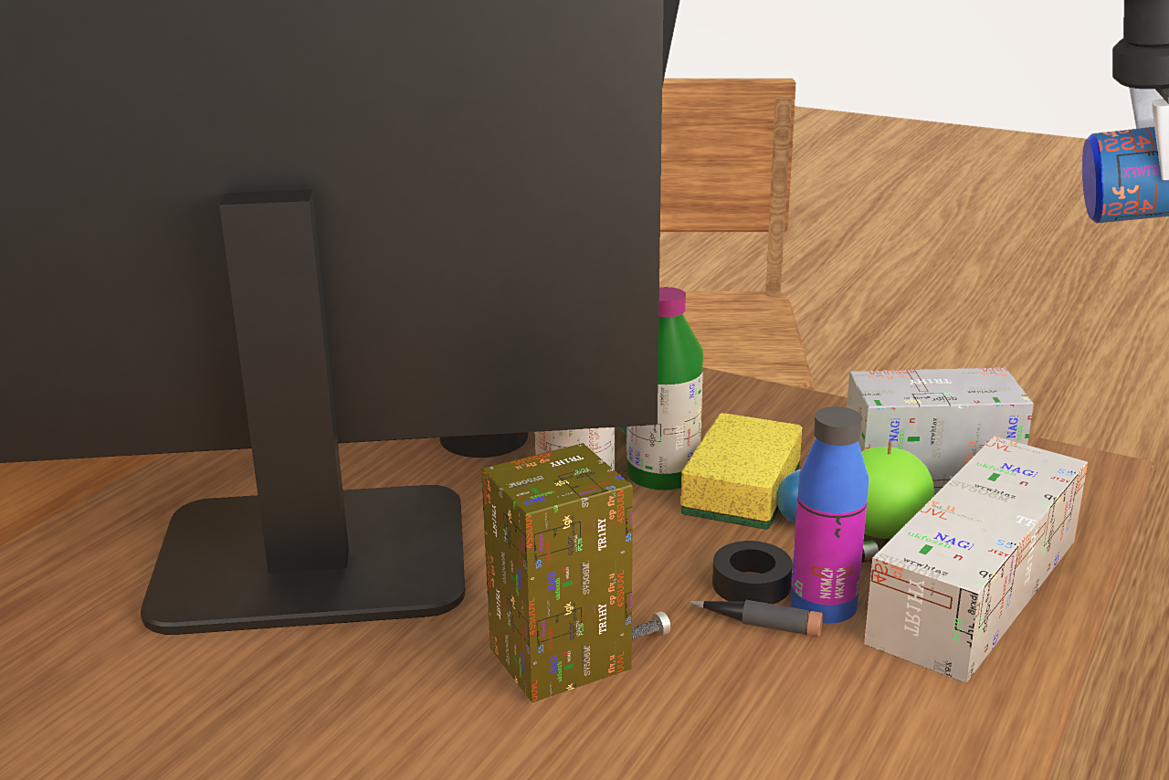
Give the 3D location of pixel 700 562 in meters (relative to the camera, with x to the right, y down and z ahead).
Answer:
(0.084, 0.125, 0.969)

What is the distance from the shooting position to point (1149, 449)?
2855 mm

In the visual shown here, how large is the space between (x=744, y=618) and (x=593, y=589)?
0.131 m

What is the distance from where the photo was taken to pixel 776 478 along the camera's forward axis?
1006 mm

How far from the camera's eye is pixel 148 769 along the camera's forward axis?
2.546 feet

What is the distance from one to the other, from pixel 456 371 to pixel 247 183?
18.7 centimetres

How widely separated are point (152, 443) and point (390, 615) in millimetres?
203

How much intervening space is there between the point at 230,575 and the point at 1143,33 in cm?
79.8

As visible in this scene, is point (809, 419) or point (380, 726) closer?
point (380, 726)

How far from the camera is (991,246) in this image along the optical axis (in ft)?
13.242

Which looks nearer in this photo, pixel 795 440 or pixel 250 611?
pixel 250 611

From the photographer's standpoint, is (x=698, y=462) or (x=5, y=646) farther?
(x=698, y=462)

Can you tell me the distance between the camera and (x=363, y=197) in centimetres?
86.2

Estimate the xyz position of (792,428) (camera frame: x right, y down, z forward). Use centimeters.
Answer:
(16.7, 3.1, 107.4)

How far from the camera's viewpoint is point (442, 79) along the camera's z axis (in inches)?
32.89

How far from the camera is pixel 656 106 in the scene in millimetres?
857

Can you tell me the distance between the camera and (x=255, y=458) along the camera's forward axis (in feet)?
2.965
